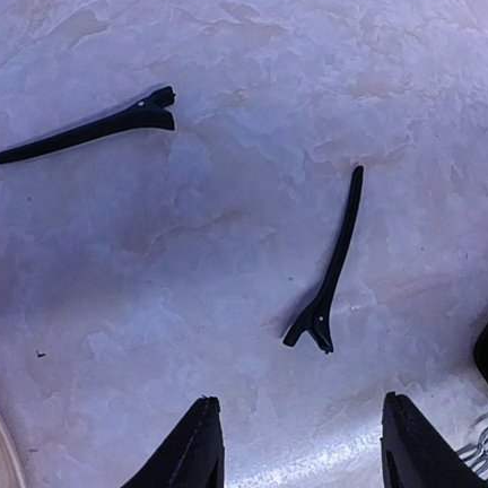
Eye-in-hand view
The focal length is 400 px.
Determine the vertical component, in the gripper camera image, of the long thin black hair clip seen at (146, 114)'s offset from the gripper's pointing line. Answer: Roughly 48 mm up.
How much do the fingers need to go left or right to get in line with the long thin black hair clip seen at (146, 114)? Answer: Something like 84 mm to the left.
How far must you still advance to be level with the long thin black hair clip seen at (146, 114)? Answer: Around 148 mm to go.
